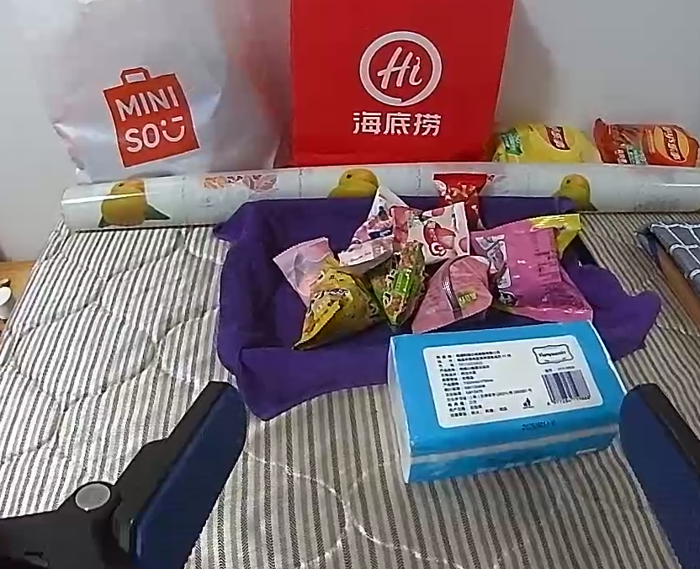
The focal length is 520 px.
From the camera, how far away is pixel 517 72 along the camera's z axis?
61.5 cm

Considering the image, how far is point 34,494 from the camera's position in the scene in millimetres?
308

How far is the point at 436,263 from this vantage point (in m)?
0.45

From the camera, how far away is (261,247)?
47.0 cm

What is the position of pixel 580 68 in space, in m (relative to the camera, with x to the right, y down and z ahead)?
(0.308, -0.295, 0.611)

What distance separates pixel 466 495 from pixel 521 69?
53.5 centimetres

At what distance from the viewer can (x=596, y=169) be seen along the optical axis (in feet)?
1.80

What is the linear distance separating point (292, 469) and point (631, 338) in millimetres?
292

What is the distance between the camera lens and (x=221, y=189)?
1.679ft

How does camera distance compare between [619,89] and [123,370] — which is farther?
[619,89]

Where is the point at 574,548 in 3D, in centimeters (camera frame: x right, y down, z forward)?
(14.1, 17.9, 28.8)

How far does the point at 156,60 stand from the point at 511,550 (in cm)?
50.1

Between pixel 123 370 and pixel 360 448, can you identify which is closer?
pixel 360 448

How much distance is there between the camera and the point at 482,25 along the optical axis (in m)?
0.47

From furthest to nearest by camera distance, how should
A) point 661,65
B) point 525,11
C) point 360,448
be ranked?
1. point 661,65
2. point 525,11
3. point 360,448

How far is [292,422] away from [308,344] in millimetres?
63

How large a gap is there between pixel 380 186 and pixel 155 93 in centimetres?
25.2

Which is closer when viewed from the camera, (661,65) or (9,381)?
(9,381)

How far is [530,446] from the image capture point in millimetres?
318

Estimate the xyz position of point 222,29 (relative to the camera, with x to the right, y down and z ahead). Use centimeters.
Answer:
(-12.9, -23.8, 44.1)

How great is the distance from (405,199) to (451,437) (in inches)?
11.51

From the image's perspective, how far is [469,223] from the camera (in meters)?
0.51

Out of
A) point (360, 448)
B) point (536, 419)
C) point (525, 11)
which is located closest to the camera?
point (536, 419)
